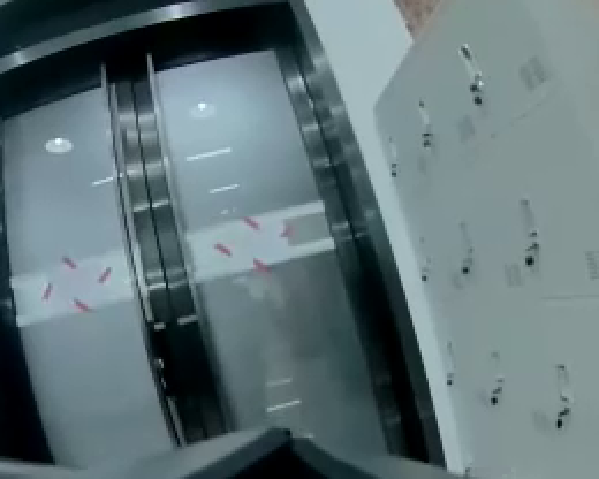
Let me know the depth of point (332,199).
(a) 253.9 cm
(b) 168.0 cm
(b) 168.0 cm
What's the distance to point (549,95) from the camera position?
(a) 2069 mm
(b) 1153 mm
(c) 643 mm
(c) 643 mm
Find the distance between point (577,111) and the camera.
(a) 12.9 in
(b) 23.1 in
(b) 23.1 in
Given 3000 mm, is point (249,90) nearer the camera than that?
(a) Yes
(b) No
(a) Yes
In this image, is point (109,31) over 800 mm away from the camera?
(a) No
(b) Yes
(b) Yes
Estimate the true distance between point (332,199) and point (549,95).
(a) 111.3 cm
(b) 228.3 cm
(a) 111.3 cm
